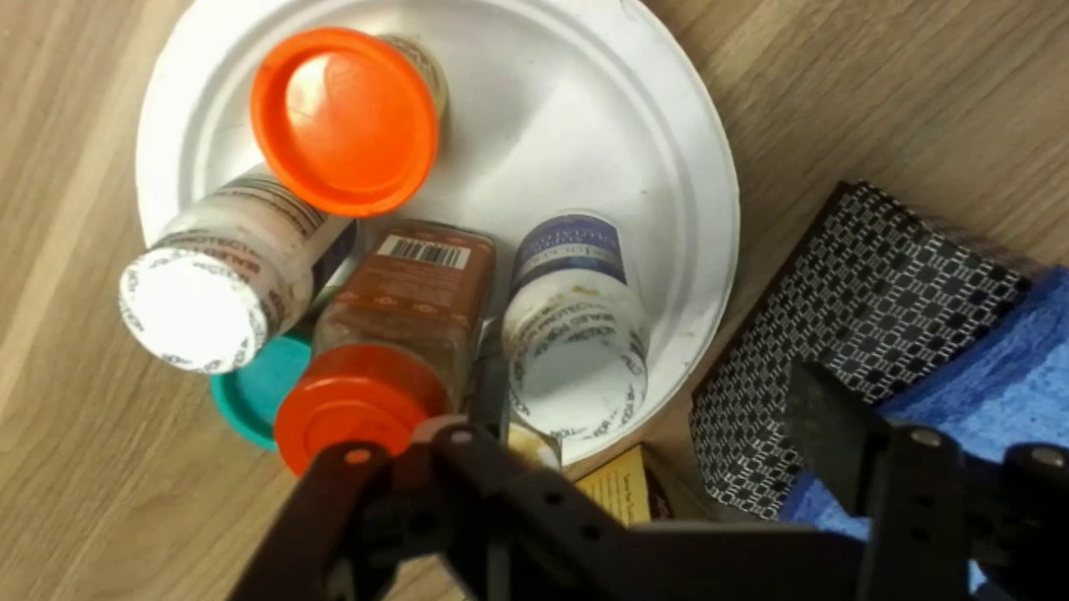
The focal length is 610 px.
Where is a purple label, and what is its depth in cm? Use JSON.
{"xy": [570, 247], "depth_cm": 19.9}
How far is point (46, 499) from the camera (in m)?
0.330
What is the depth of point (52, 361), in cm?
28.5
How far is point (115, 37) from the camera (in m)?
0.215
